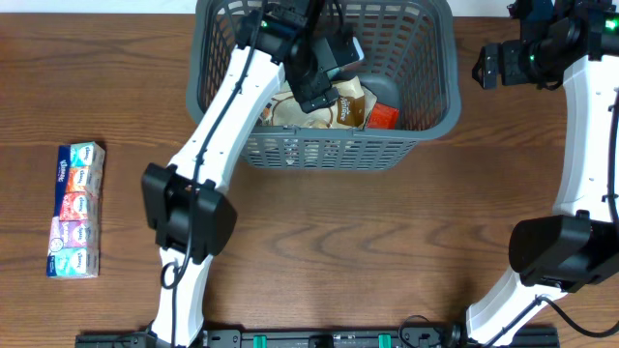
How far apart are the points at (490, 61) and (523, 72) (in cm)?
5.1
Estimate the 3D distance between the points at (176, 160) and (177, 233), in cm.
9.8
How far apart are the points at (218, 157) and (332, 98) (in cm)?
29.2
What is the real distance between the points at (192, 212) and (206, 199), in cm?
2.4
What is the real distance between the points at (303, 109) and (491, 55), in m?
0.306
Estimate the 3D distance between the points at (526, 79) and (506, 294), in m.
0.317
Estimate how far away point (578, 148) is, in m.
0.476
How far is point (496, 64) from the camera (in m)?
0.679
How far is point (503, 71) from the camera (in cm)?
66.1
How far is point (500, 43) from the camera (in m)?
0.666
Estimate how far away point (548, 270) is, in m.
0.500
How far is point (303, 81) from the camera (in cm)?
70.6
